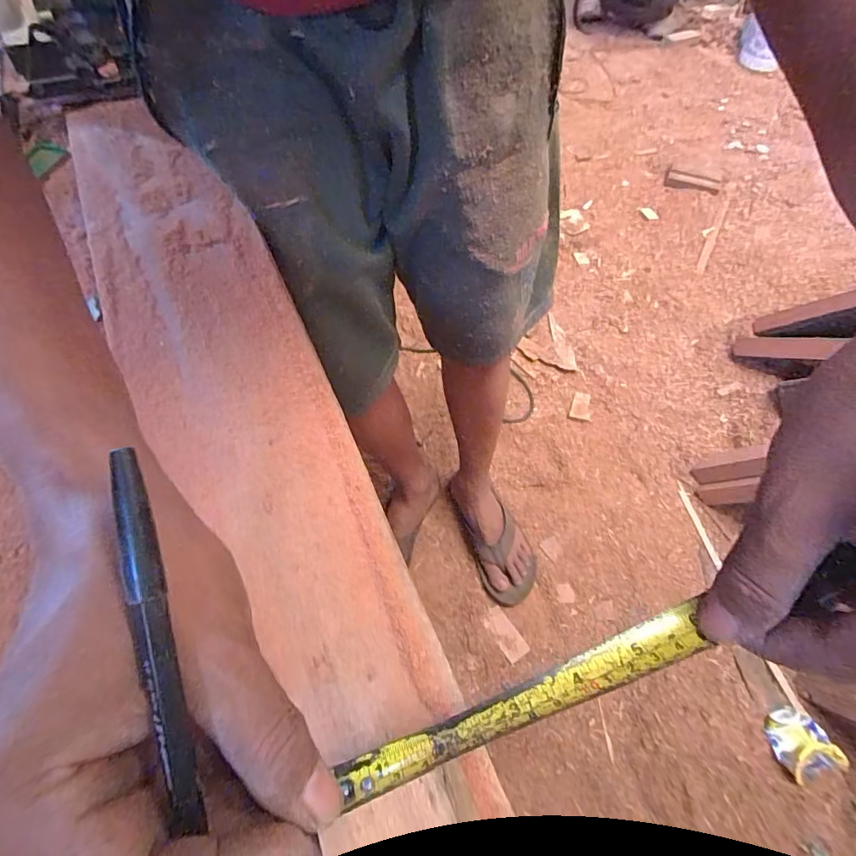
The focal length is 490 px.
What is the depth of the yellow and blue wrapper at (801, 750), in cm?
73.5
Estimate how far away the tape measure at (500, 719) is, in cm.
17.4
